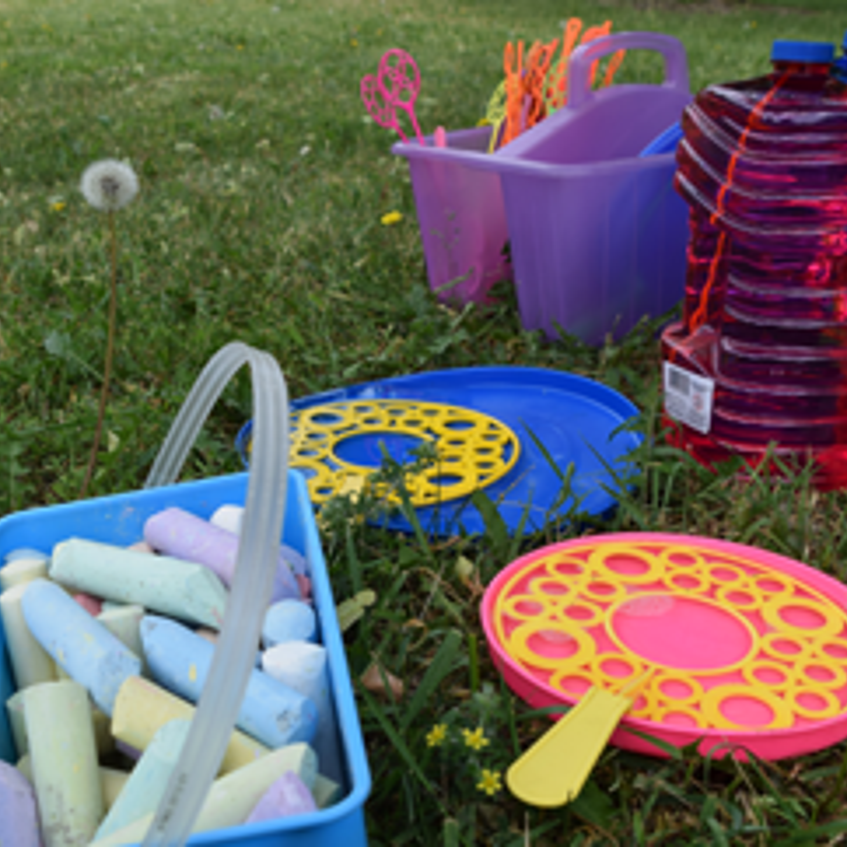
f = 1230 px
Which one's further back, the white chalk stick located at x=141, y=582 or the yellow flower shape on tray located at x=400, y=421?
The yellow flower shape on tray, by depth.
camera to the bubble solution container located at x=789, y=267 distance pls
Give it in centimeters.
Somewhere near 84.1 cm.
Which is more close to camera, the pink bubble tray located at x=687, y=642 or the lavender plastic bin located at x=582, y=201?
The nearer one is the pink bubble tray.
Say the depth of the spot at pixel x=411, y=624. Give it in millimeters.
The camera is 717 mm from the spot at pixel x=411, y=624.
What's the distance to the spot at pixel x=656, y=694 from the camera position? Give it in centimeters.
It's 65.0 cm away.
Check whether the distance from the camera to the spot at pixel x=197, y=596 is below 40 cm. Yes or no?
No.
